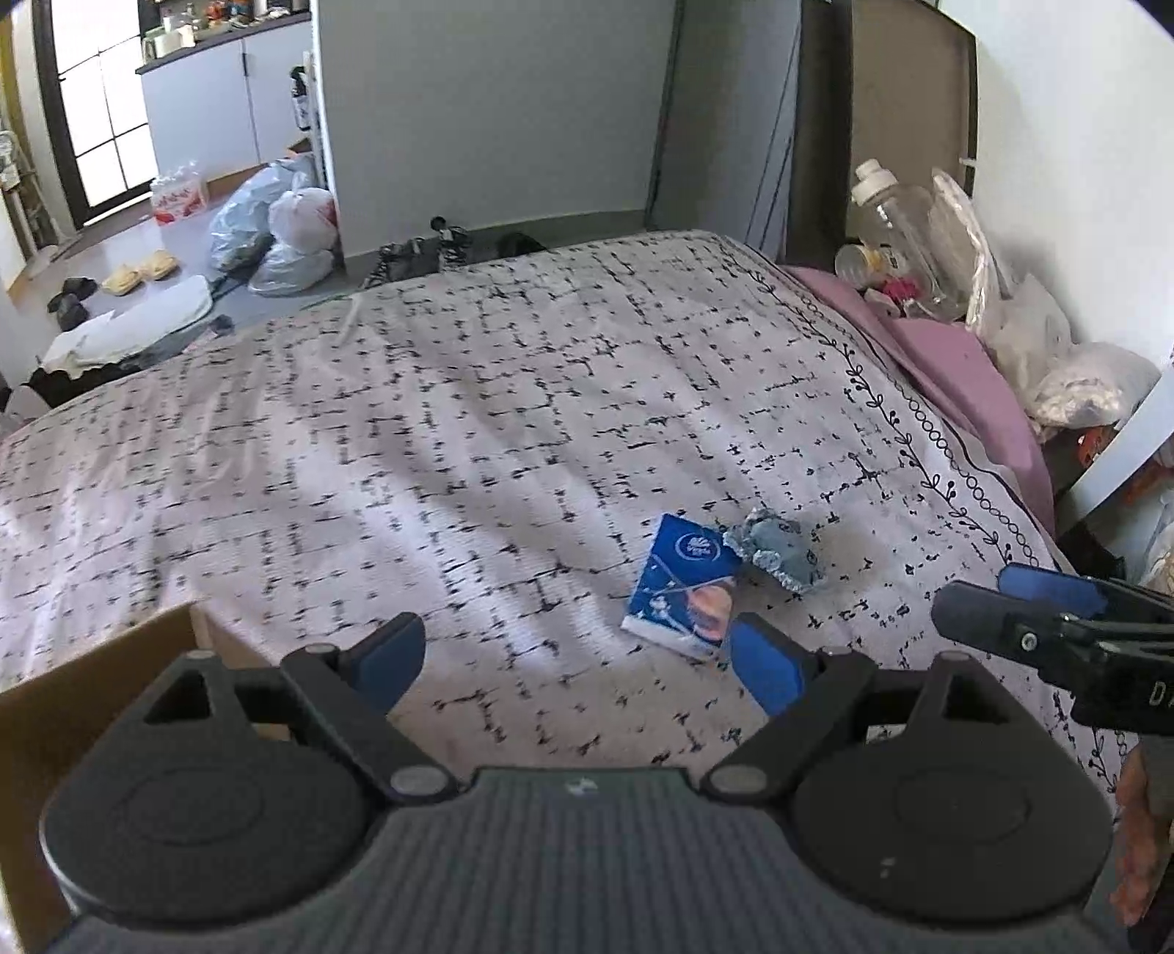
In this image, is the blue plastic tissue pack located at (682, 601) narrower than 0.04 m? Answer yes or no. no
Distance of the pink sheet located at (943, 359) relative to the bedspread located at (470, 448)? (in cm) 47.3 cm
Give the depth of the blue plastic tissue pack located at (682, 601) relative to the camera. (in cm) Depth: 27.1 cm.
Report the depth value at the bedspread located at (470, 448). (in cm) It's 35.7 cm away.
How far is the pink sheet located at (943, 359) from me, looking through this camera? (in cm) Its depth is about 46.4 cm.
